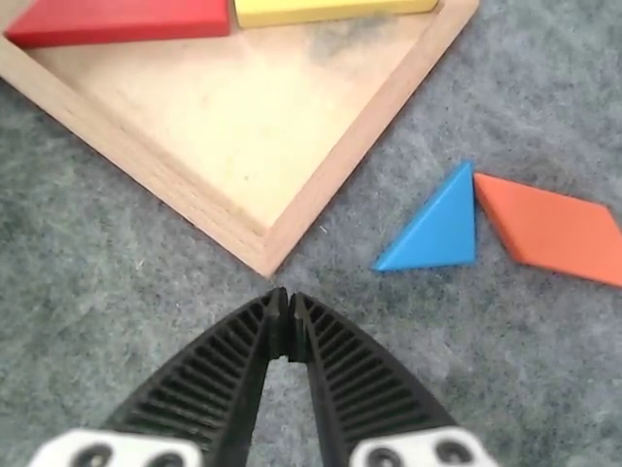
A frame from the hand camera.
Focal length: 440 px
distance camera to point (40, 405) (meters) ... 0.142
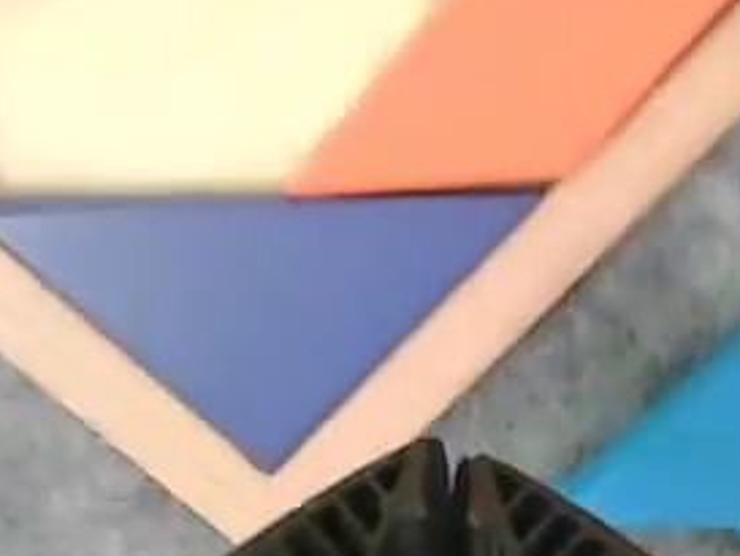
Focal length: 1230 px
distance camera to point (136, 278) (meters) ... 0.155
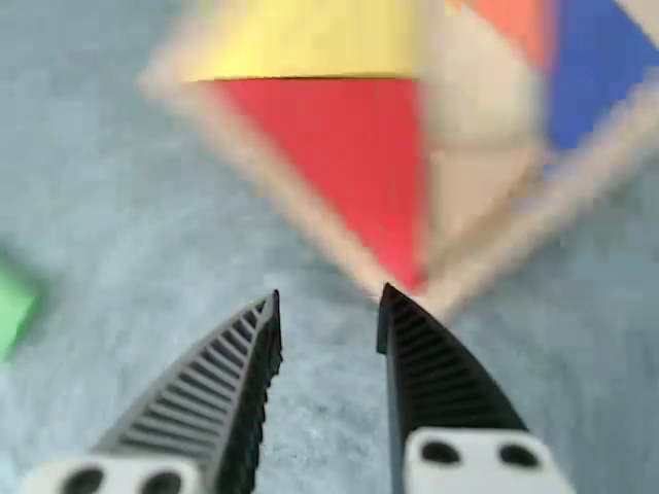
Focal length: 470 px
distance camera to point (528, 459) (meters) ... 0.073
